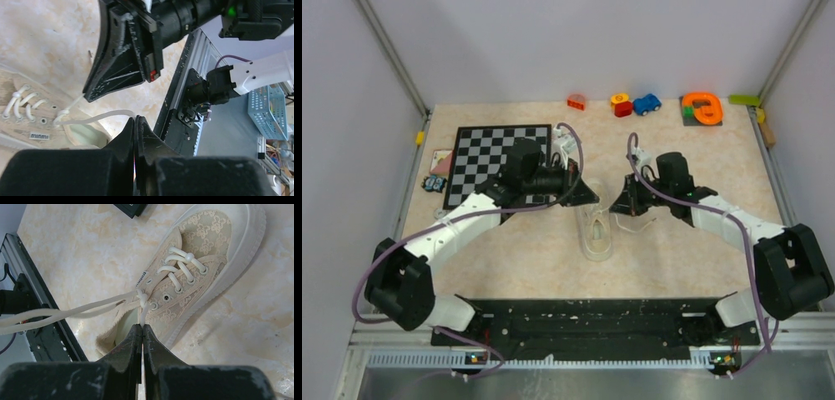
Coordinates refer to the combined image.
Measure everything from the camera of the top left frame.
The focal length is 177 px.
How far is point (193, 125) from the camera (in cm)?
52.3
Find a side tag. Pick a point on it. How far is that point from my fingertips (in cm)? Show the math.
Where the fingertips would meet: pixel (137, 120), depth ≈ 14.9 cm
Side tag: pixel (39, 135), depth ≈ 23.7 cm
Ahead = object depth - fingertip depth = 23.7 - 14.9 = 8.8 cm
Right of the fingertips ≈ -13.3 cm
Down from the fingertips ≈ 3.2 cm
Total distance = sqrt(ahead^2 + right^2 + down^2) = sqrt(8.8^2 + (-13.3)^2 + 3.2^2) = 16.3 cm
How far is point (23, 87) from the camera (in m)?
0.248
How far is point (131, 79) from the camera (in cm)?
23.1
